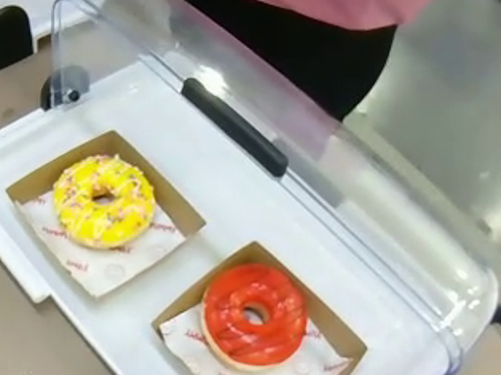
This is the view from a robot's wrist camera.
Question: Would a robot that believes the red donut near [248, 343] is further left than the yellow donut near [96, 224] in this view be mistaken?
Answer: yes

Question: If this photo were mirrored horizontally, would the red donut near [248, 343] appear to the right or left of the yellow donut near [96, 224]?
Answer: left

